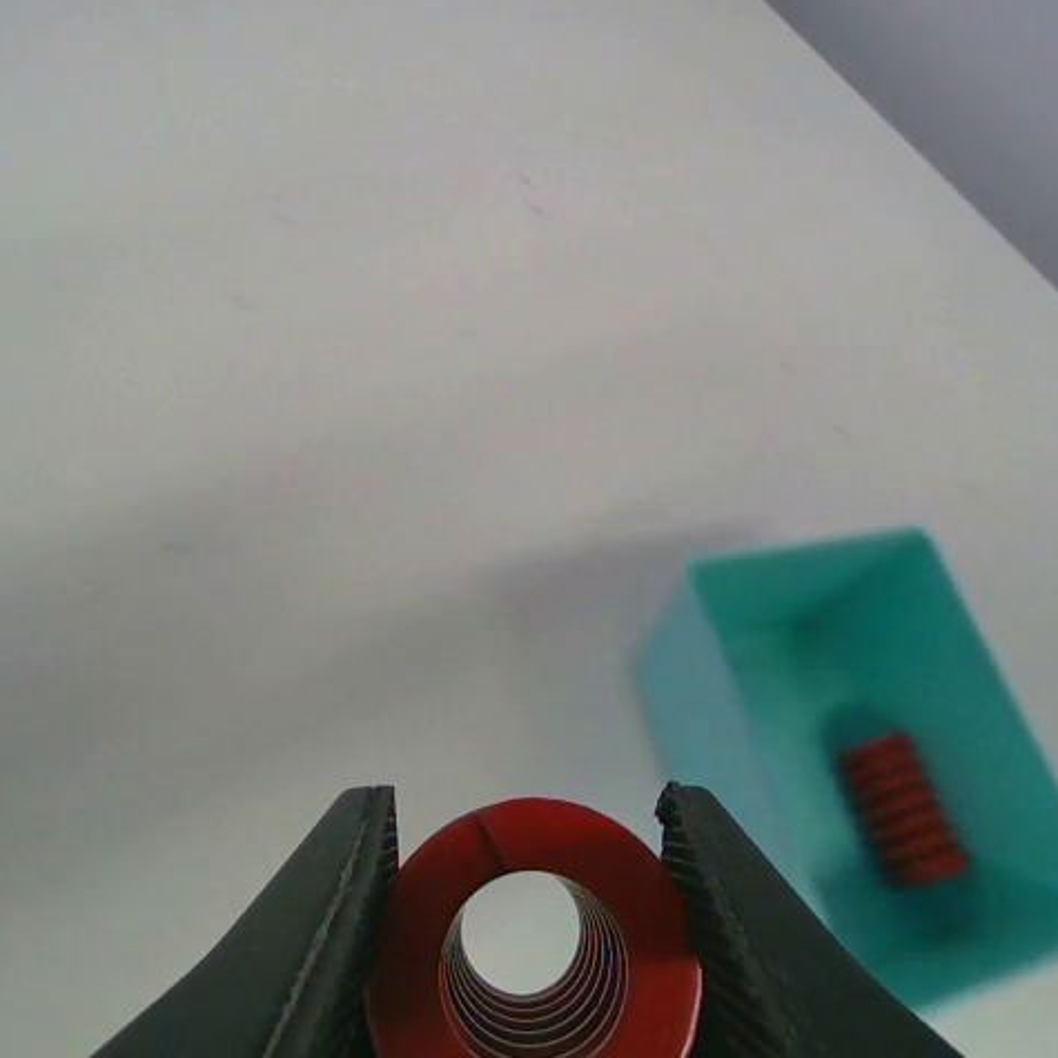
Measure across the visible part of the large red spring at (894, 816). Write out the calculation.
Real size ≈ 3.0 cm
Edge pixels: (865, 830), (937, 796)
Apparent size = √((937 - 865)² + (830 - 796)²) = 80 px
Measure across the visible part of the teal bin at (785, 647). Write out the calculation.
Real size ≈ 15.7 cm
Edge pixels: (745, 554), (973, 987)
Apparent size = √((973 - 745)² + (987 - 554)²) = 489 px
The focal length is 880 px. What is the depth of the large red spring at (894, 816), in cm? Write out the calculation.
Depth = focal length · real size / apparent size = 880 · 3.0 / 80 = 33.0 cm
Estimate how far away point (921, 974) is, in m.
0.292
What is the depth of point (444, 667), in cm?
32.0
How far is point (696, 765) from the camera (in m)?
0.297
